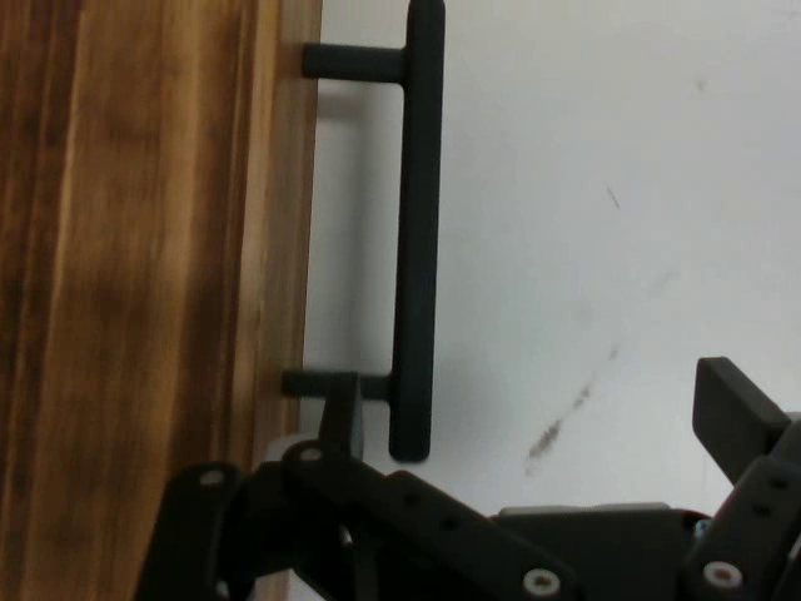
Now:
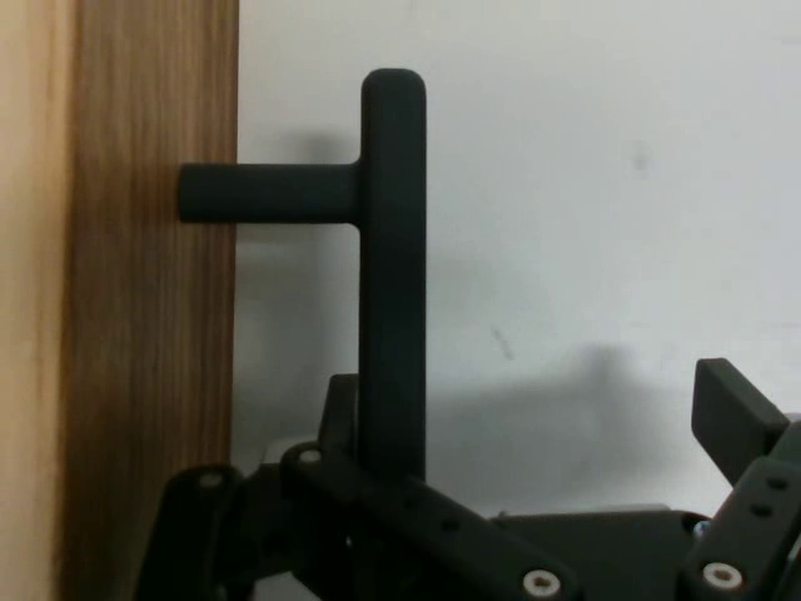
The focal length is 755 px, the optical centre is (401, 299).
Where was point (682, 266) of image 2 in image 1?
[729, 153]
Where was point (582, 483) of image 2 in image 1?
[665, 283]
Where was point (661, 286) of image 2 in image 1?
[716, 164]
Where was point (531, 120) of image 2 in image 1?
[636, 60]
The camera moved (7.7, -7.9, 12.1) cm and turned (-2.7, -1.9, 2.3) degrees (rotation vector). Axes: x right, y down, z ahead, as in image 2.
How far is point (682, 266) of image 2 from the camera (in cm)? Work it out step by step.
Same point in image 1: (729, 153)
Lens distortion: small
Without the rotation = (729, 153) rotated by (2.7, 1.9, -2.3) degrees = (756, 99)
Parallax in y = 99 - 266 = -167 px
Pixels from centre = 99 - 299 = -200 px
Depth = (focal length × move down - pixels from centre × move ahead) / parallax = (755 × (-7.9) - (-200) × 12.1) / (-167) = (-5964.5 - (-2420)) / (-167) = -3544.5 / (-167) = 21.2 cm
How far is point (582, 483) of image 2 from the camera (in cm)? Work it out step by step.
Same point in image 1: (665, 283)
Lens distortion: small
Without the rotation = (665, 283) rotated by (2.7, 1.9, -2.3) degrees = (693, 236)
Parallax in y = 236 - 483 = -247 px
Pixels from centre = 236 - 299 = -63 px
Depth = (focal length × move down - pixels from centre × move ahead) / parallax = (755 × (-7.9) - (-63) × 12.1) / (-247) = (-5964.5 - (-762.3)) / (-247) = -5202.2 / (-247) = 21.1 cm
